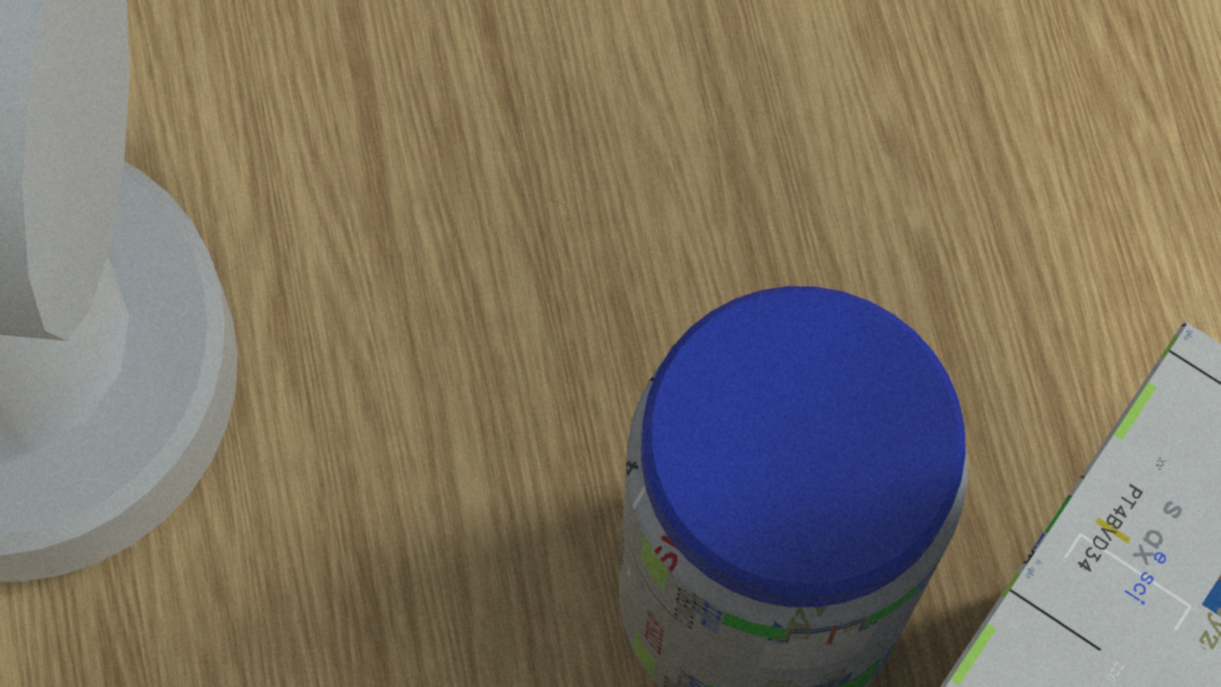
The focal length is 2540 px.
Query: distance the point at x=148, y=458 and the jar at x=787, y=493
Answer in m. Return JSON.
Result: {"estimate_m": 0.193}
Query: Which has the larger depth value, the jar at x=787, y=493 or the point at x=253, y=509? Return JSON.
Result: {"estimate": "point at x=253, y=509"}
Query: Camera distance of the point at x=148, y=458? Answer in m. Return JSON.
Result: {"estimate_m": 0.650}
